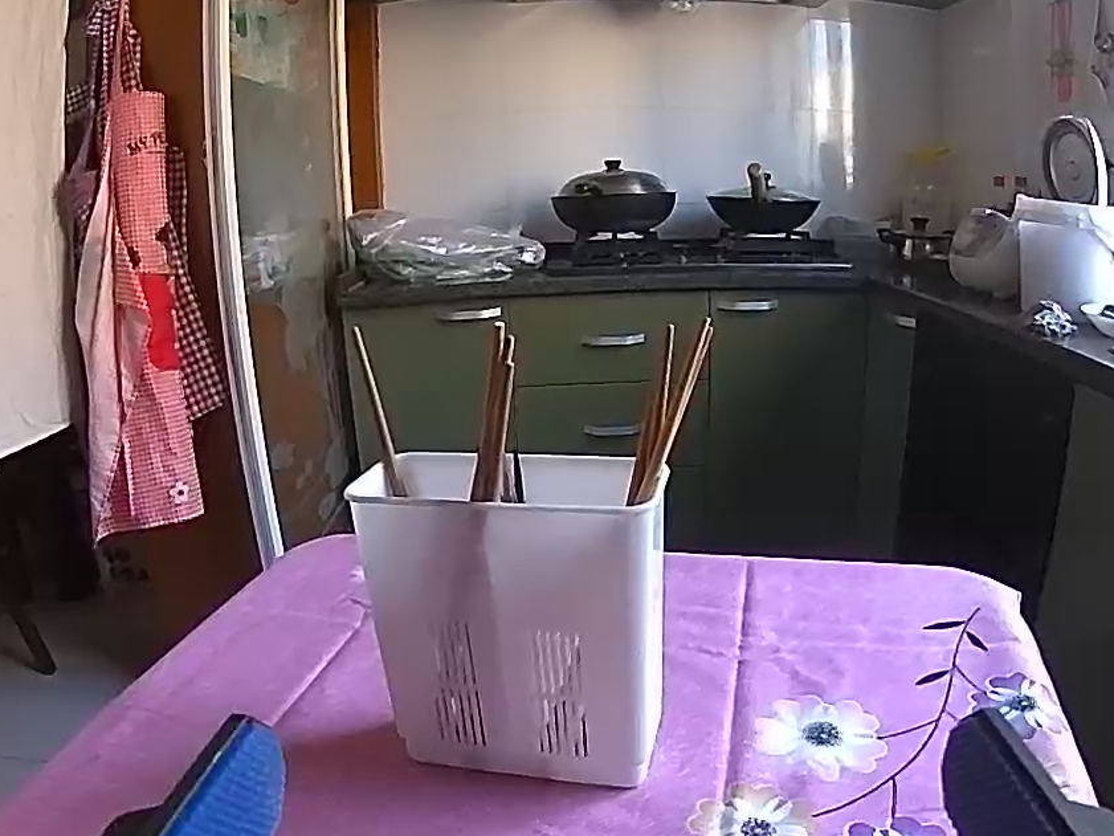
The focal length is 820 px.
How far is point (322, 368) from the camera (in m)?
1.80
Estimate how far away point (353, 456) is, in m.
2.03
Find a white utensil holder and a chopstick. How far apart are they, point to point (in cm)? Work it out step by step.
White utensil holder: at (517, 618), depth ≈ 36.5 cm
Chopstick: at (392, 468), depth ≈ 40.0 cm
Gap in the image plane ≈ 9.6 cm
Depth gap = 40.0 − 36.5 = 3.5 cm
Total distance = √(gap in the image plane² + depth gap²) = √(9.6² + 3.5²) = 10.2 cm
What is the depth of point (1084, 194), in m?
1.44
